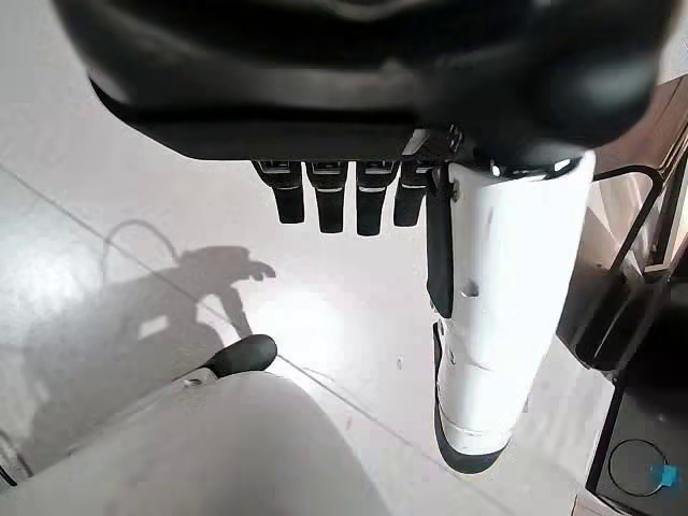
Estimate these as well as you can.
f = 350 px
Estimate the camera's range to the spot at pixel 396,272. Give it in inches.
26.2 in
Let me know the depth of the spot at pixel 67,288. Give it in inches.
20.3 in
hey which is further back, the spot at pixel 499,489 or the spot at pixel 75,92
the spot at pixel 499,489
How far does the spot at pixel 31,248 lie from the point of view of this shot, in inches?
20.1 in
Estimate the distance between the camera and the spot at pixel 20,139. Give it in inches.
20.8 in
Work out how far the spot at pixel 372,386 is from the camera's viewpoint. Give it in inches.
24.3 in
